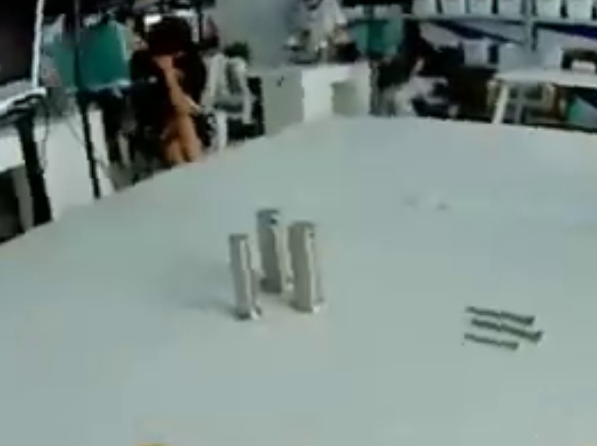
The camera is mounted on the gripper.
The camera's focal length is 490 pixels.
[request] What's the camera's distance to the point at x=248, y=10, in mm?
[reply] About 5067 mm.
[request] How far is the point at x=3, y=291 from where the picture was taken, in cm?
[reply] 39.1 cm or so.
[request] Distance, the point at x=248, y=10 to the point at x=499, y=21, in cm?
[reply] Best guess: 270.6 cm.
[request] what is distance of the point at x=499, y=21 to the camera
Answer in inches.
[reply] 154.0 in from the camera.
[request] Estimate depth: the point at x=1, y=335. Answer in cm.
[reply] 32.5 cm.
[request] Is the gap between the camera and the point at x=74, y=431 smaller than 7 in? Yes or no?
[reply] no
